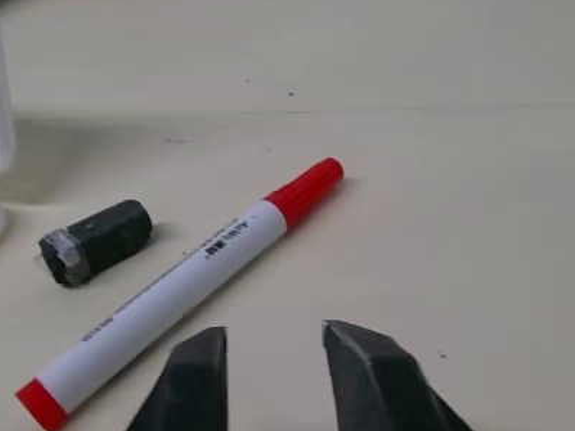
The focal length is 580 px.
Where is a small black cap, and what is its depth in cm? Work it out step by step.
Position in the image: (93, 243)
Endpoints: (47, 268), (150, 217)
Size in the image = √((150 - 47)² + (268 - 217)²) = 115 px
Real size ≈ 4.1 cm
Depth = focal length × real size / size in the image = 580 × 4.1 / 115 = 20.7 cm
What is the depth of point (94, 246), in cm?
19.9
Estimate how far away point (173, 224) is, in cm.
22.5
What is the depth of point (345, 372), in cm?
8.8
